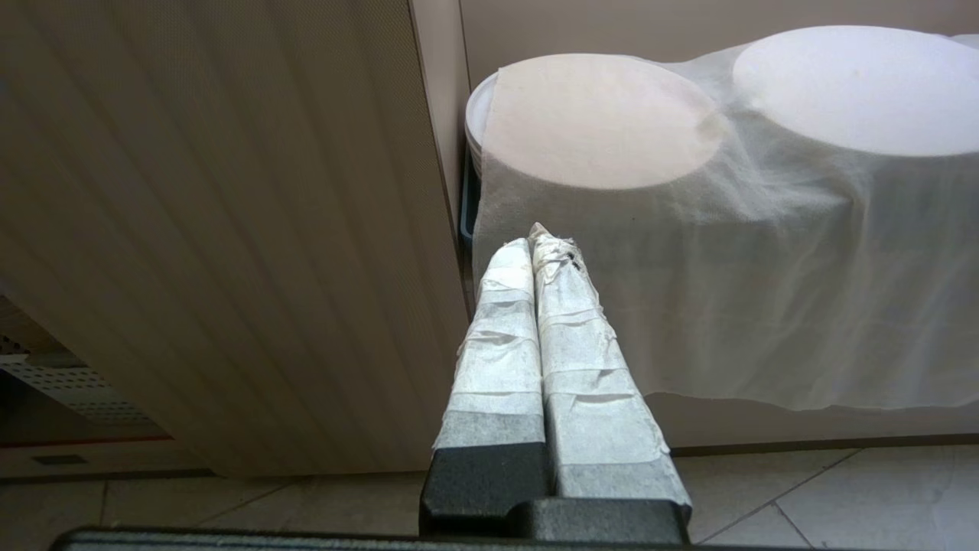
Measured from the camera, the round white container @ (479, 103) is 0.493 m away.
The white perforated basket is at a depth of 0.678 m.
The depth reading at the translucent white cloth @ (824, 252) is 0.427 m.
